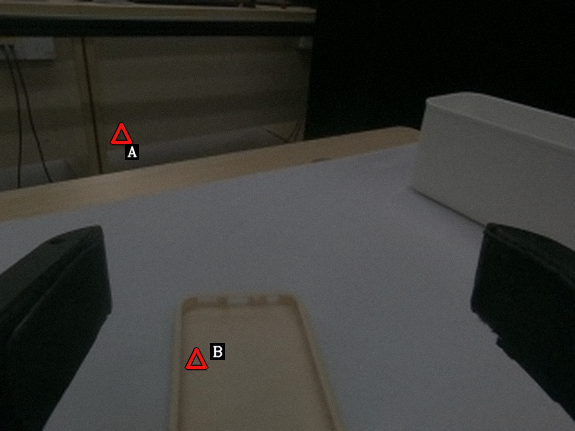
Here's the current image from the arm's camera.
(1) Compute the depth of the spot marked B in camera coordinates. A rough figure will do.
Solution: 216 mm
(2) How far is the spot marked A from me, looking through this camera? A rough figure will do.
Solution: 1409 mm
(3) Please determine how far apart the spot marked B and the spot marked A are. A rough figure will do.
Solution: 1379 mm
